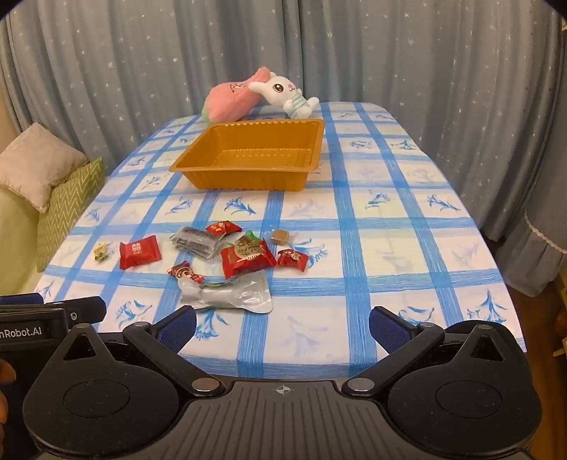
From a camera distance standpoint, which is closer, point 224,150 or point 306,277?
point 306,277

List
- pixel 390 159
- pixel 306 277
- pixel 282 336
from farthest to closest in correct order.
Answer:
pixel 390 159 > pixel 306 277 > pixel 282 336

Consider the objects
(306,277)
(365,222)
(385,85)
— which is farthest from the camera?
(385,85)

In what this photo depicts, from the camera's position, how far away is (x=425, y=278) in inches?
11.88

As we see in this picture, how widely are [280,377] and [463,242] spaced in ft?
1.054

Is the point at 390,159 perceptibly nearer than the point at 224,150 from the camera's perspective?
Yes

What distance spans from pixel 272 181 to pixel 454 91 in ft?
3.210

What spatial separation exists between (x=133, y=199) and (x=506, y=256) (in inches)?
64.04

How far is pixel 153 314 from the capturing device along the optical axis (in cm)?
30.4

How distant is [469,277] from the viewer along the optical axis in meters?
0.290

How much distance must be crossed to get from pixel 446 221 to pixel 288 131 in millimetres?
373

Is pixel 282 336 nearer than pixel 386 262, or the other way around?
pixel 282 336

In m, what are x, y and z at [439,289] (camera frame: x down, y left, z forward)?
(0.055, -0.196, 0.287)

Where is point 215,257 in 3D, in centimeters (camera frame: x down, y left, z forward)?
(1.8, 9.5, 36.6)

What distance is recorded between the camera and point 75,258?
0.392 meters

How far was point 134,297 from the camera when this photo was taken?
1.063ft

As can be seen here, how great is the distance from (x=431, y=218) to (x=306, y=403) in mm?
409

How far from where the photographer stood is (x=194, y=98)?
88.5 centimetres

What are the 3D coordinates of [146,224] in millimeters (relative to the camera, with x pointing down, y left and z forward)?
(-38, 250, 439)

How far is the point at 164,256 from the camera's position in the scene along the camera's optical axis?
0.377 metres

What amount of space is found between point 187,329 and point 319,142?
1.379 feet

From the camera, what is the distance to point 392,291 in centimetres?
29.6

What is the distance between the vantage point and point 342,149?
1.837ft
